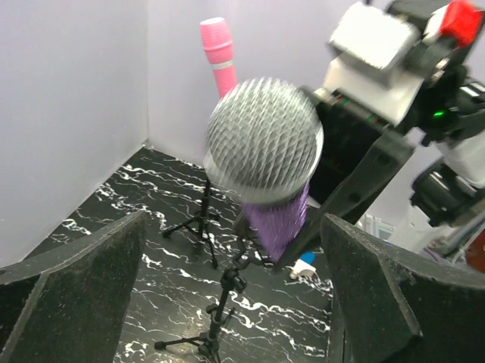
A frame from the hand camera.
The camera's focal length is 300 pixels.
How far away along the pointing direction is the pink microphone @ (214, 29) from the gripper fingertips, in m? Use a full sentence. Only counting the approach direction, the pink microphone @ (214, 29) is forward of the fingertip plane by 0.382m.
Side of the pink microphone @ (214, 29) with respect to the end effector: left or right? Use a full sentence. To center on the pink microphone @ (214, 29), the arm must translate left.
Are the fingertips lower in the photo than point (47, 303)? No.
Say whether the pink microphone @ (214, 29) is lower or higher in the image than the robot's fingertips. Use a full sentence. The pink microphone @ (214, 29) is higher in the image.
